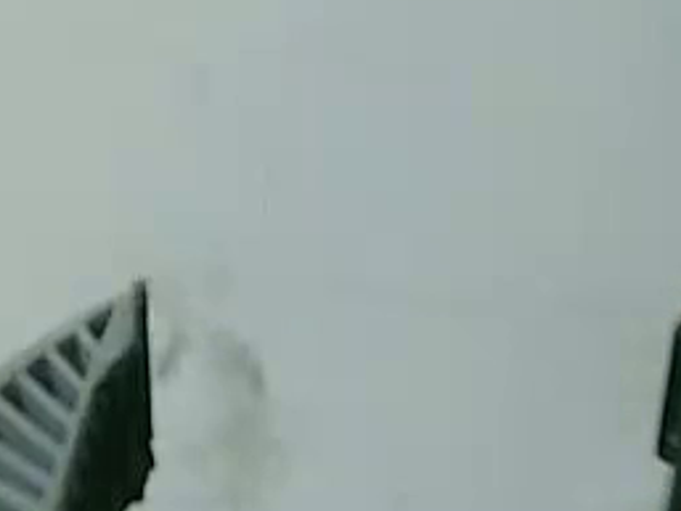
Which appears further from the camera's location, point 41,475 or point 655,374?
point 655,374

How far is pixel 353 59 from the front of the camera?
49.8 centimetres

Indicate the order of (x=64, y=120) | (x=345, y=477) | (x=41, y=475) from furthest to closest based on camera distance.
(x=345, y=477) → (x=64, y=120) → (x=41, y=475)

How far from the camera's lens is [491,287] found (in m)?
0.527

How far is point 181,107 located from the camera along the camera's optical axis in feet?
1.609

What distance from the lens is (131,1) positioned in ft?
1.570

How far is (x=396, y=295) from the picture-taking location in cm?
52.1

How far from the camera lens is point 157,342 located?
0.508m

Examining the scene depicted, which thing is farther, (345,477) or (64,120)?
(345,477)

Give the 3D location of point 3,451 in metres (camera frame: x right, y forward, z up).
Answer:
(-0.027, 0.098, -0.016)

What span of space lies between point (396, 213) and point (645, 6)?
13.9 centimetres

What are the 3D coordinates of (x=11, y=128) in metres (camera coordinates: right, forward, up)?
(-0.135, 0.481, 0.052)

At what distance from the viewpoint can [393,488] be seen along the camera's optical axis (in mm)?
537

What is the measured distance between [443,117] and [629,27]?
0.089 metres

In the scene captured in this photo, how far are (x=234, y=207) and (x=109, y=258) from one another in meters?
0.056

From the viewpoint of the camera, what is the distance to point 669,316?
542mm

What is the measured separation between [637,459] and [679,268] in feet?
0.284

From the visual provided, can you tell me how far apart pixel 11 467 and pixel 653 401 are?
0.481 metres

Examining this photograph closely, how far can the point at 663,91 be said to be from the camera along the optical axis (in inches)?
20.54

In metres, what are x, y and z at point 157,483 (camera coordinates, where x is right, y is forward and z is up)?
(-0.078, 0.521, -0.096)

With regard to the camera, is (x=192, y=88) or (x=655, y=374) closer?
(x=192, y=88)

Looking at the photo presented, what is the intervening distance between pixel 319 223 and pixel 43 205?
11.6 cm

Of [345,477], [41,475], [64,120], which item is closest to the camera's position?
[41,475]
